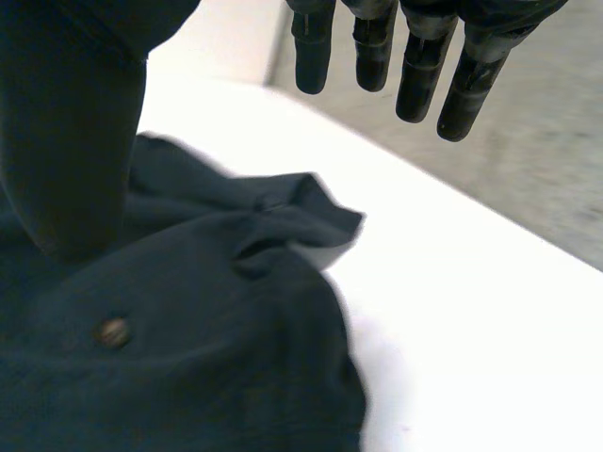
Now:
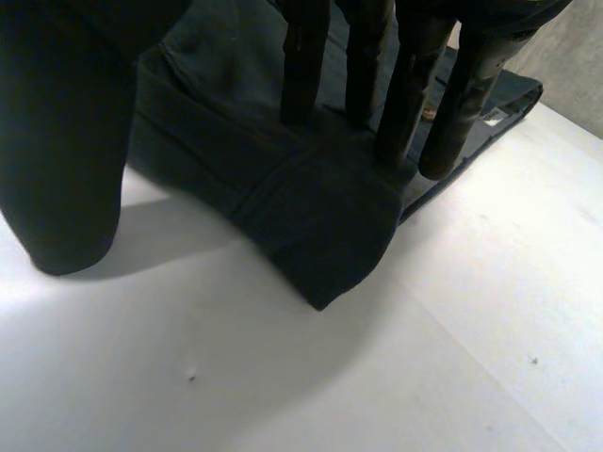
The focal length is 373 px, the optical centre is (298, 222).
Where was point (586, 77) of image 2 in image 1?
[509, 185]
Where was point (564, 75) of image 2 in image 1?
[494, 183]
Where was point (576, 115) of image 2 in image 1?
[508, 212]
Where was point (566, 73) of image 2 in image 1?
[495, 182]
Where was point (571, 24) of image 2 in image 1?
[490, 147]
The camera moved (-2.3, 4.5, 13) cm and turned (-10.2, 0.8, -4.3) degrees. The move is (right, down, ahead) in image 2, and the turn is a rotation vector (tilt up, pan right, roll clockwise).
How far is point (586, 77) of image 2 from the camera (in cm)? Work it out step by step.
Match in image 1: (509, 185)
Lens distortion: small
With the camera's turn undone = (509, 185) rotated by (10.2, -0.8, 4.3) degrees = (513, 133)
Parallax in x = 513 - 586 = -73 px
Pixels from centre = 513 - 298 = 215 px
Depth = (focal length * move right - pixels from centre * move ahead) / parallax = (373 * (-2.3) - 215 * 13) / (-73) = (-857.9 - 2795) / (-73) = -3652.9 / (-73) = 50.0 cm
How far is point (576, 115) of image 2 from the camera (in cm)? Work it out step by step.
Match in image 1: (508, 212)
Lens distortion: small
With the camera's turn undone = (508, 212) rotated by (10.2, -0.8, 4.3) degrees = (507, 161)
Parallax in x = 507 - 576 = -69 px
Pixels from centre = 507 - 298 = 209 px
Depth = (focal length * move right - pixels from centre * move ahead) / parallax = (373 * (-2.3) - 209 * 13) / (-69) = (-857.9 - 2717) / (-69) = -3574.9 / (-69) = 51.8 cm
